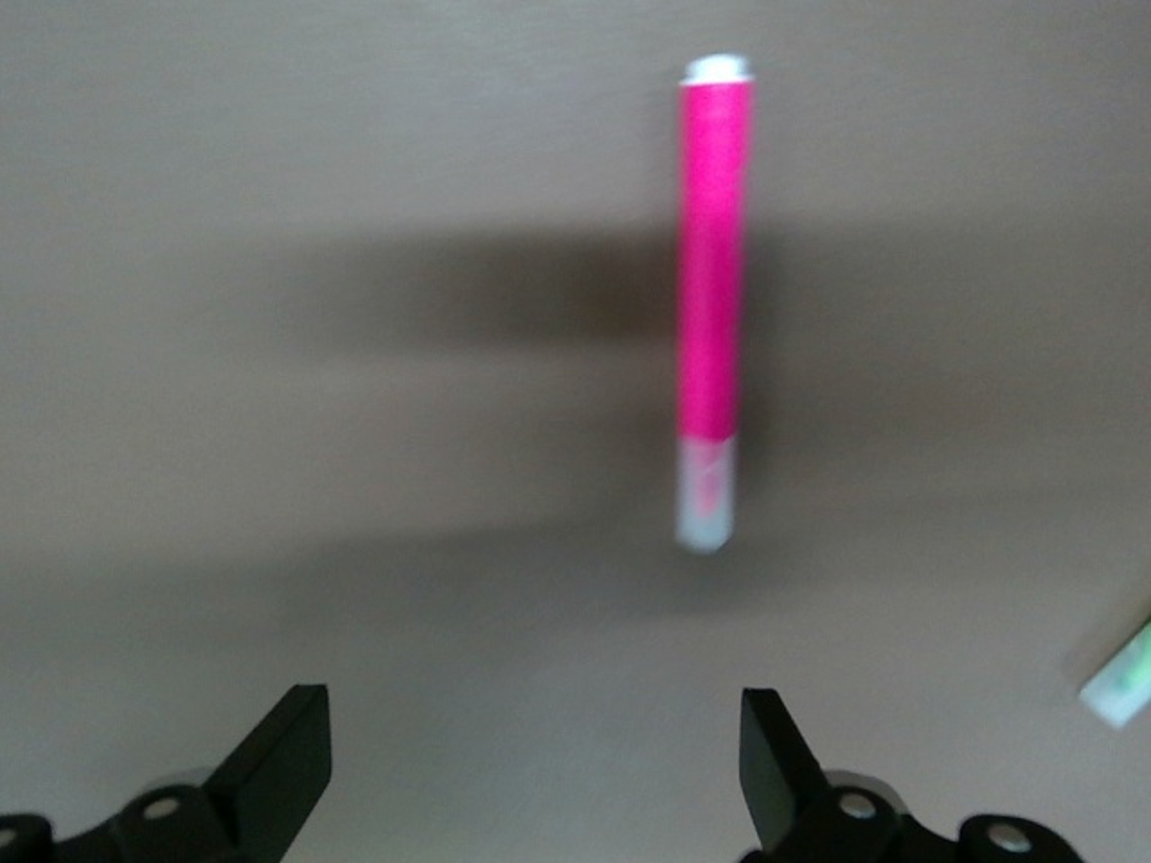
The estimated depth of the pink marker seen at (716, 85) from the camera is 16.2 centimetres.
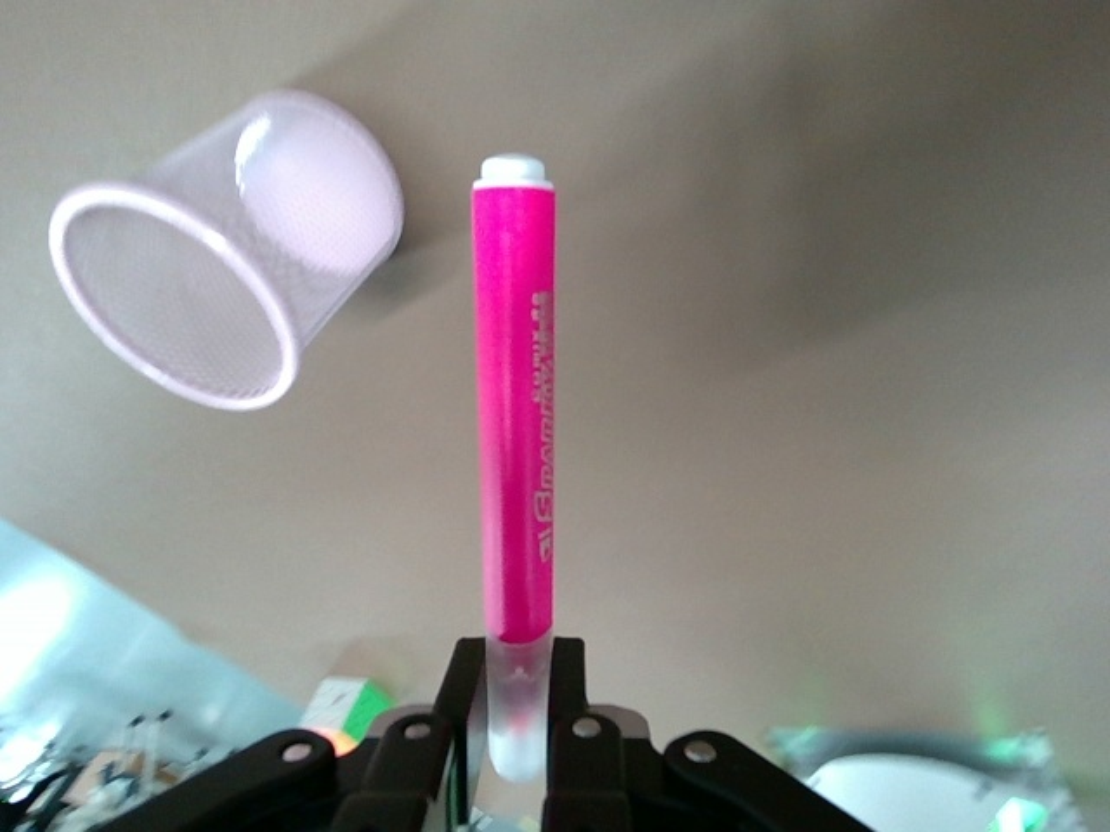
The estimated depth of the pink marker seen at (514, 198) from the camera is 11.2 centimetres.
